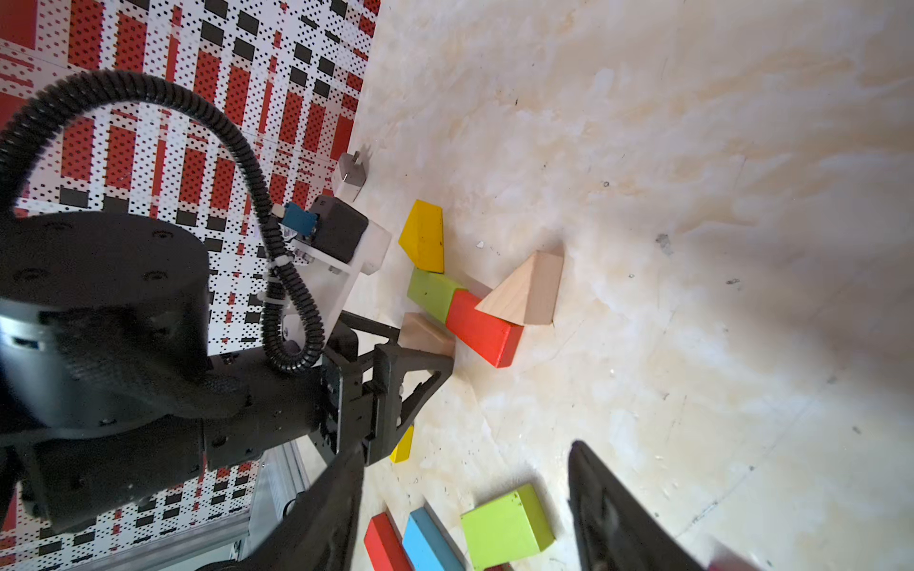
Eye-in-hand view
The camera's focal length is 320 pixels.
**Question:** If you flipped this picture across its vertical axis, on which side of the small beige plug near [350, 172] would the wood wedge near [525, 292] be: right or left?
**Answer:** left

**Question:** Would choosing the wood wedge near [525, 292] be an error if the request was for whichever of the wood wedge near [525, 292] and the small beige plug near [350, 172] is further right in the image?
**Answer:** no

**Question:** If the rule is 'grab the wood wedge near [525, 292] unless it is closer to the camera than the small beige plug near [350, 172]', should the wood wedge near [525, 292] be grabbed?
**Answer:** no

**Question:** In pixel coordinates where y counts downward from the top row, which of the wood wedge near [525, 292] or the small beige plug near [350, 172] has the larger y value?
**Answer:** the wood wedge

